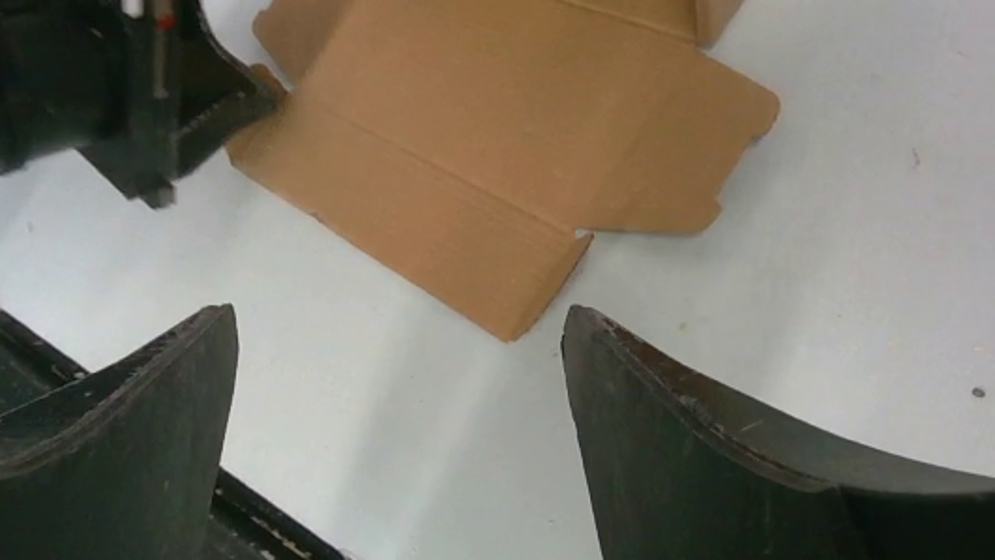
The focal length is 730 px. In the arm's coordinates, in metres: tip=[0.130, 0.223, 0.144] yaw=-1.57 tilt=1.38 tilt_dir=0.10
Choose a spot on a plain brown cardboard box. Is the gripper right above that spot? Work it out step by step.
Plain brown cardboard box: pixel (510, 96)
Where the gripper would land: (568, 430)
Error right in the image ~ -0.008 m
Error up in the image ~ 0.140 m
Image right, in the arm's axes = (cos(yaw), sin(yaw)) = (cos(-1.57), sin(-1.57)) = (0.001, -1.000)
Image up, in the arm's axes = (-sin(yaw), cos(yaw)) = (1.000, 0.001)
Move = error right * image right + error up * image up = -0.008 * (0.001, -1.000) + 0.140 * (1.000, 0.001) = (0.140, 0.008) m
Target = tip + move = (0.130, 0.223) + (0.140, 0.008) = (0.270, 0.231) m
Distance to move = sqrt(0.140**2 + 0.008**2) = 0.140 m
Lined up (within 0.02 m)? 0.140 >= 0.02, so no
